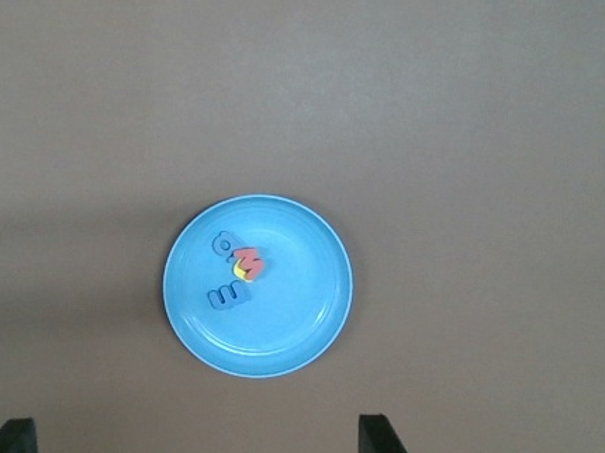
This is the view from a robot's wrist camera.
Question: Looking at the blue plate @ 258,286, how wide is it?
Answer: For the blue plate @ 258,286, the width is 197 mm.

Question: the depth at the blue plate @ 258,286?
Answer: Looking through the camera, the blue plate @ 258,286 is about 589 mm away.

